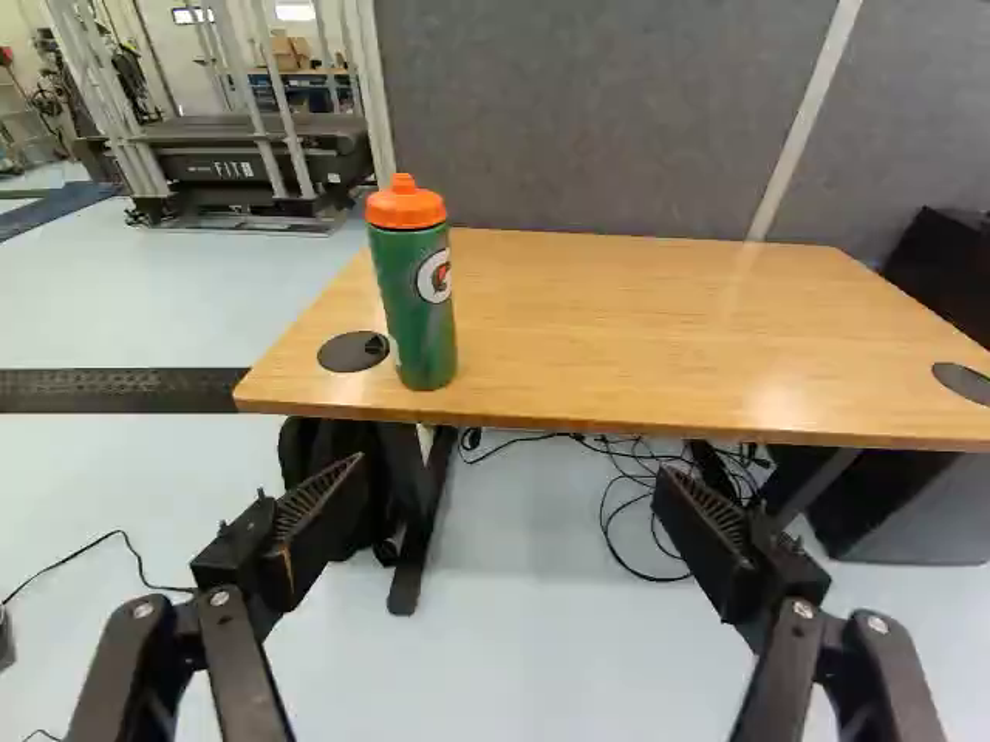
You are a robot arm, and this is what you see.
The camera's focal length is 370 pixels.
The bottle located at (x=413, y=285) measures 2.6 inches across.
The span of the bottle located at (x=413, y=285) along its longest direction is 8.1 inches.
